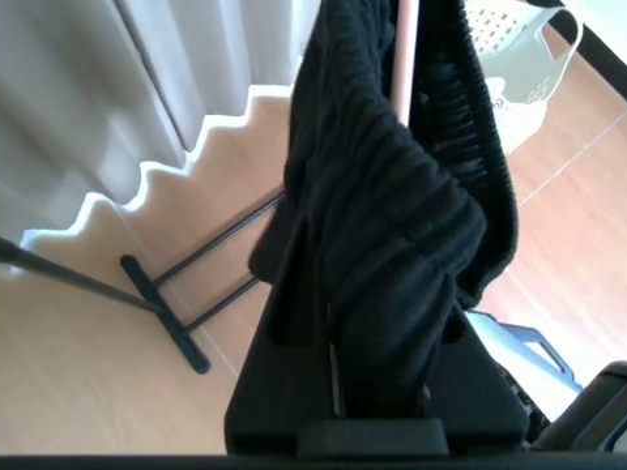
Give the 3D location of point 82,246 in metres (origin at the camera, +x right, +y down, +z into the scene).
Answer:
(-0.655, 0.032, 1.209)

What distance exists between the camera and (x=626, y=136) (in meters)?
1.444

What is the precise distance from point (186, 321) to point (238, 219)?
0.325m

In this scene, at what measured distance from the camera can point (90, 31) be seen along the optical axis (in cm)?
76.4

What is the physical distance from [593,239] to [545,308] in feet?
0.960

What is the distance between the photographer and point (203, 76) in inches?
41.91

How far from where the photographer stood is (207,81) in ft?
3.581

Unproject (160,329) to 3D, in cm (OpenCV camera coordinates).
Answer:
(-42.3, 26.2, 117.4)

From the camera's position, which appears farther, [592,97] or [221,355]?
[592,97]

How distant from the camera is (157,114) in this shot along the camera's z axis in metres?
1.029

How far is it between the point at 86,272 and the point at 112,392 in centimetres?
33.6

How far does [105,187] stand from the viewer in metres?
1.135

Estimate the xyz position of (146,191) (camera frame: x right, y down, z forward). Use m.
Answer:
(-0.492, -0.130, 1.260)

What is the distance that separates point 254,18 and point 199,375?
0.915 m

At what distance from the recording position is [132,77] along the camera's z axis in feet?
2.948

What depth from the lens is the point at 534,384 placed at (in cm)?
100.8

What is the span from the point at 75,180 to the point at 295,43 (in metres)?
0.667

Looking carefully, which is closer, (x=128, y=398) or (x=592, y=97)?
(x=128, y=398)

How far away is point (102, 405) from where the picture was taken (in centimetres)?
111.3

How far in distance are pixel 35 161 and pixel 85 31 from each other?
32.6 centimetres
